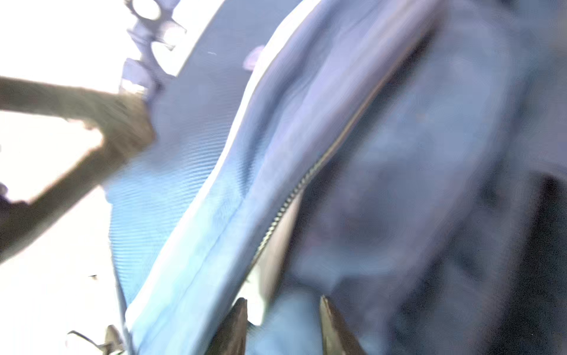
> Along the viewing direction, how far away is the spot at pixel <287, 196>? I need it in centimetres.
8.2 cm from the camera.
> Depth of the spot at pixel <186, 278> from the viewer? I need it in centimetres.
Estimated at 10.2 cm.
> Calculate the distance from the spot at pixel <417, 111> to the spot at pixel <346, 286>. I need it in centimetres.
Best guess: 7.6 cm.
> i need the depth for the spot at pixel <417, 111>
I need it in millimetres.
Roughly 78 mm from the viewpoint.
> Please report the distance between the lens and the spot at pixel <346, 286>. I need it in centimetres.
Maybe 9.0 cm.
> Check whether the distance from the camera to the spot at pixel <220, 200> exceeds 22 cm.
no
